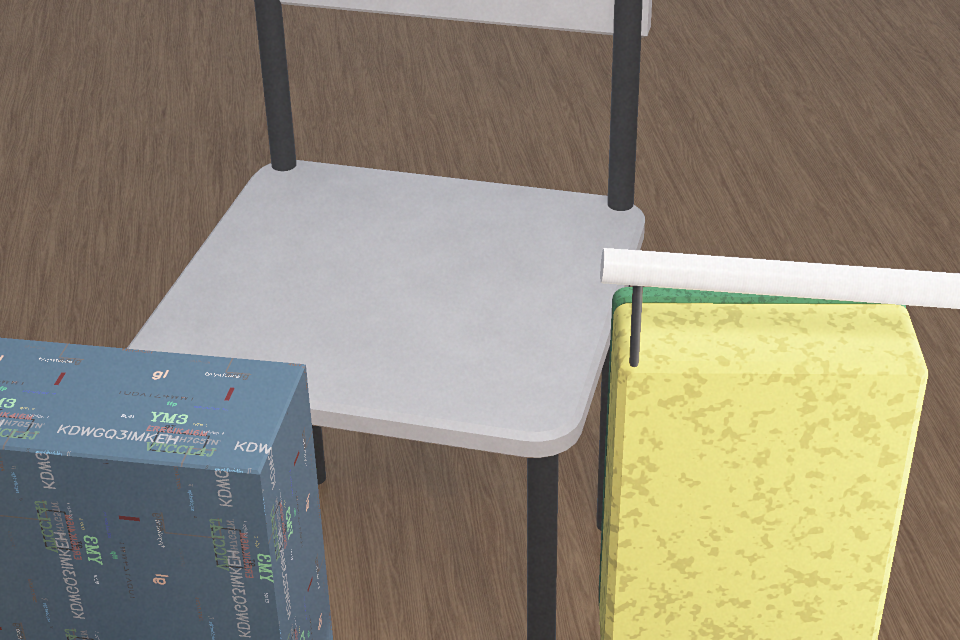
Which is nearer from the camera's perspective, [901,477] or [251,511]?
[901,477]

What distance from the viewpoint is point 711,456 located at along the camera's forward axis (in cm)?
38.0

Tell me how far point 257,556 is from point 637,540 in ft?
0.42

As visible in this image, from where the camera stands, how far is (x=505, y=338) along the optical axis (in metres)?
1.51

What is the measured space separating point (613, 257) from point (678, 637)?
119 mm

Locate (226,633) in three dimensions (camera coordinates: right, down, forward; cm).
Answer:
(-7.8, 9.6, 49.2)

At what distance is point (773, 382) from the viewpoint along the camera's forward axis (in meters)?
0.37

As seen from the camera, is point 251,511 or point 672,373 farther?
point 251,511

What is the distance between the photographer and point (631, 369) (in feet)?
1.20

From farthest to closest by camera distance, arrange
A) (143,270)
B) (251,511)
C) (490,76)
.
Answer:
(490,76), (143,270), (251,511)

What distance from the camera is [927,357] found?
7.356 feet

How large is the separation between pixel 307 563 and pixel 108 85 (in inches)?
101.57

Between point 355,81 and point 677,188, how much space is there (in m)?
0.68

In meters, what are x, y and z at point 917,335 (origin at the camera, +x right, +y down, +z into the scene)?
(0.623, 0.022, 2.285)

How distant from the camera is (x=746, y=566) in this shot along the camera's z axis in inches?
15.76

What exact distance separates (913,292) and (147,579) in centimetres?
25.1

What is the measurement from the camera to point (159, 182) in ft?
8.77

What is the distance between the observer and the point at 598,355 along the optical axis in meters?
1.49

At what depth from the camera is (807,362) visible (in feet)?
1.20

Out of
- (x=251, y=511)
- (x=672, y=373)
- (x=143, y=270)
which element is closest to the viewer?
(x=672, y=373)

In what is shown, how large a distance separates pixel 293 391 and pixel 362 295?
1.10m

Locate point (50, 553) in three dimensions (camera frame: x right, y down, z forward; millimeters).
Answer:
(-130, 71, 485)

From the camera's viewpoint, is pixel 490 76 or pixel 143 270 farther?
pixel 490 76
